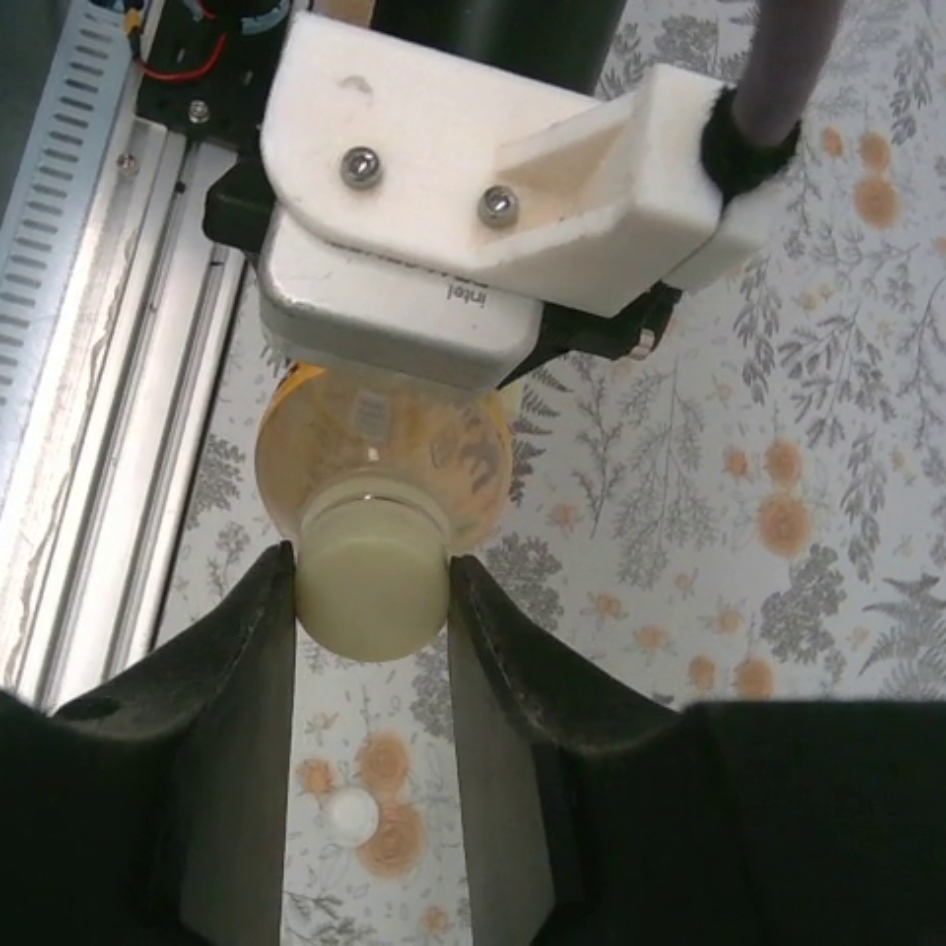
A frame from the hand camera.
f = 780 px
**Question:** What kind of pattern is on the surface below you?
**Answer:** It has a botanical print of grey leaves and sprigs with orange flowers on a pale background.

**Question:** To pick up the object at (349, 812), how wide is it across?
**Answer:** ~2.9 centimetres

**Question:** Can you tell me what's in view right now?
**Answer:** Two dark gripper fingers are on either side of a pale yellowish lid on a see-through container, with a white camera mount above it, metal rails at the left and a floral-print surface below.

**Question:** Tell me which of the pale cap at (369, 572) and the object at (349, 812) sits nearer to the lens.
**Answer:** the pale cap

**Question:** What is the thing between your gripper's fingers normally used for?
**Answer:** It looks like a lid, which is normally used to close a container.

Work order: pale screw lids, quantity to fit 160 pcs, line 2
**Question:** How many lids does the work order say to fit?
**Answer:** The work order says to fit 160 pcs.

